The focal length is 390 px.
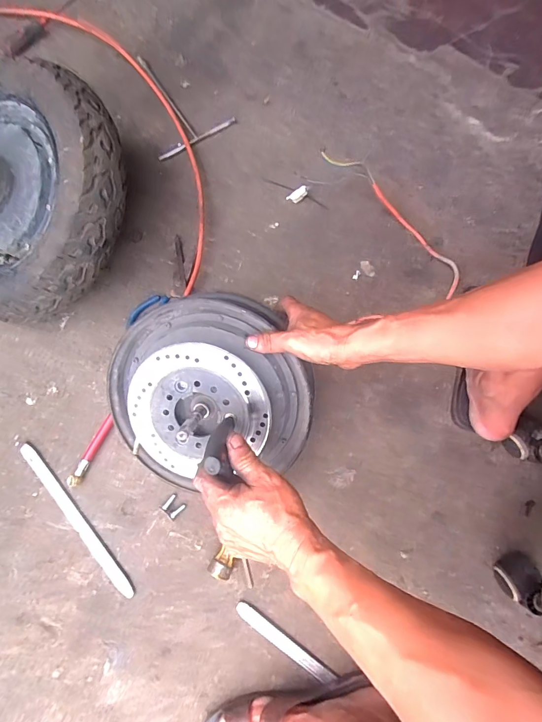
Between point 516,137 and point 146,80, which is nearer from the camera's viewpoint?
point 516,137

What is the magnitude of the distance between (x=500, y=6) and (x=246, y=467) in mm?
964

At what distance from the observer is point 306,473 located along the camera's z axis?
583 mm

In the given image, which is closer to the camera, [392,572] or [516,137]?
[392,572]

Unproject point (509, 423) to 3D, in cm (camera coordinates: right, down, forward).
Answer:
(31.9, 8.4, 51.6)

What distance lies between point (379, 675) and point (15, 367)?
676mm

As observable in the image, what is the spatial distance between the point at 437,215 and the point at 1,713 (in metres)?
1.007

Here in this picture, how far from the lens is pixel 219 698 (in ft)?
1.685

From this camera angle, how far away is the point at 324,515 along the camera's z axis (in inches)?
22.16

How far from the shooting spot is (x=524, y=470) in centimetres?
57.2

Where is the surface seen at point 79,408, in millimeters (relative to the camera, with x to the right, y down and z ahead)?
(-316, 78, 636)

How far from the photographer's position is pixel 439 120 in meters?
0.701

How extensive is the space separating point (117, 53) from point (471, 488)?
1.099 meters

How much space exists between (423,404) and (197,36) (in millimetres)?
874

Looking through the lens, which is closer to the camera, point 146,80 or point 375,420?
point 375,420

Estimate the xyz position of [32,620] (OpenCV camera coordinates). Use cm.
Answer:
(-34.0, 37.0, 55.0)

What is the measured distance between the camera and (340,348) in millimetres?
413

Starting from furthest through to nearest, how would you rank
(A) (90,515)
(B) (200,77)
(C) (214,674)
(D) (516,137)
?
(B) (200,77) → (D) (516,137) → (A) (90,515) → (C) (214,674)

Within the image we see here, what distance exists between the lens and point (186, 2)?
836mm

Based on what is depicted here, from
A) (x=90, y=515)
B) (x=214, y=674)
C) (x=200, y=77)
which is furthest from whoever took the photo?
(x=200, y=77)

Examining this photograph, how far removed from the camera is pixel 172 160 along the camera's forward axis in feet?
2.475

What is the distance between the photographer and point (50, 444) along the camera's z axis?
2.038 ft

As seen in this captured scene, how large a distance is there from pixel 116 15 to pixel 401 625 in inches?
48.25
